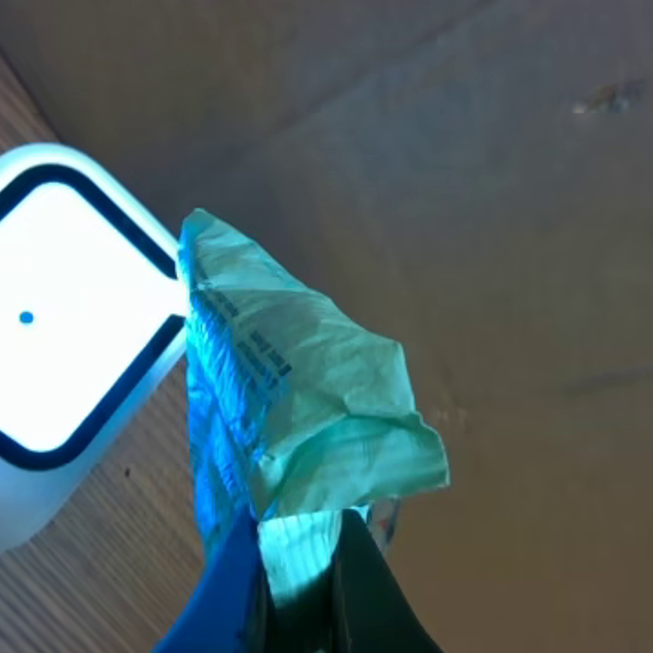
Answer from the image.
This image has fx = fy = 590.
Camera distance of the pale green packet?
around 0.078 m

